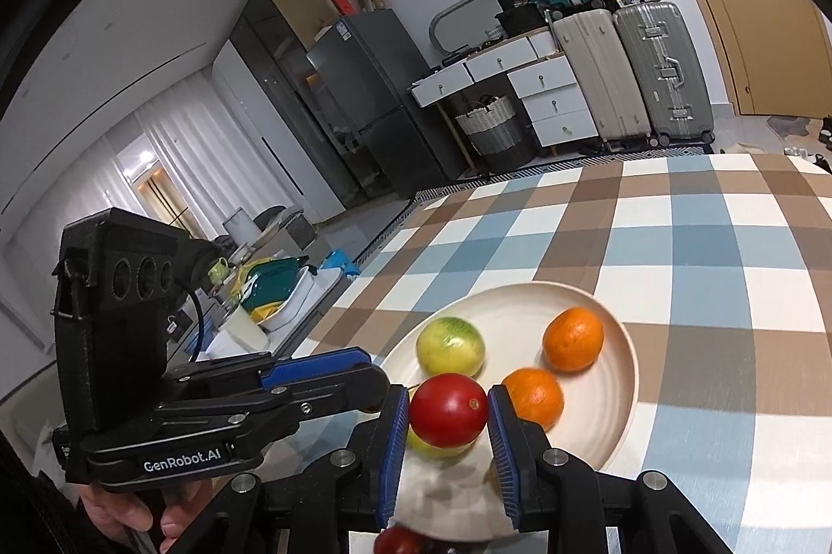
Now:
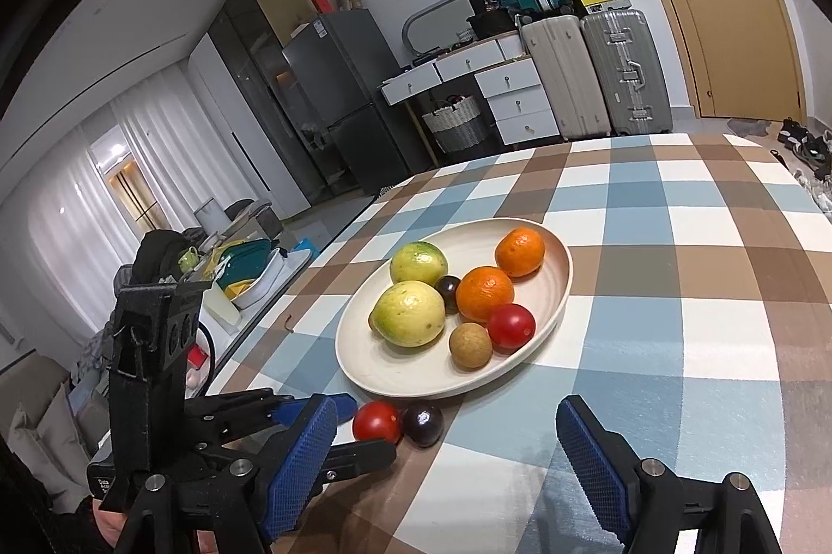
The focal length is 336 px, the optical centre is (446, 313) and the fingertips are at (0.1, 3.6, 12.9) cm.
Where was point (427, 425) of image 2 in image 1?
out of view
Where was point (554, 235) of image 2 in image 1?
[612, 316]
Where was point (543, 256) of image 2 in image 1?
[601, 347]
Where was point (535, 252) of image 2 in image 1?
[592, 345]
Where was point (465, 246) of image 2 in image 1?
[508, 311]
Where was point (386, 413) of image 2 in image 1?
[411, 544]
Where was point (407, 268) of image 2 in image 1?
[436, 356]
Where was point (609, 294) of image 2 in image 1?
[677, 403]
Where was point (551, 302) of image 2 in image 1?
[608, 410]
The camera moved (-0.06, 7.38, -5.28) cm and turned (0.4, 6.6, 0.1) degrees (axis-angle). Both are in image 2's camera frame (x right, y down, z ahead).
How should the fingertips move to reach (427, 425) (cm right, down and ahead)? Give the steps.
Same point in image 1: out of view, so can't triangulate
Depth by eye ≈ 20.0 cm
Right of the camera ≈ -1.2 cm
Down from the camera ≈ 7.0 cm
Offset = (right, down, depth) - fingertips = (-1.2, 7.0, 20.0) - (0.1, 3.6, 12.9) = (-1.3, 3.4, 7.1) cm
Would the fingertips close on that exact spot? no
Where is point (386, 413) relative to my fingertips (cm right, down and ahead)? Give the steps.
Same point in image 1: (411, 544)
Lens distortion: too large to triangulate
Depth by eye ≈ 21.3 cm
Right of the camera ≈ -4.0 cm
Down from the camera ≈ 6.6 cm
Offset = (right, down, depth) - fingertips = (-4.0, 6.6, 21.3) - (0.1, 3.6, 12.9) = (-4.1, 3.0, 8.4) cm
Would the fingertips close on that exact spot? no
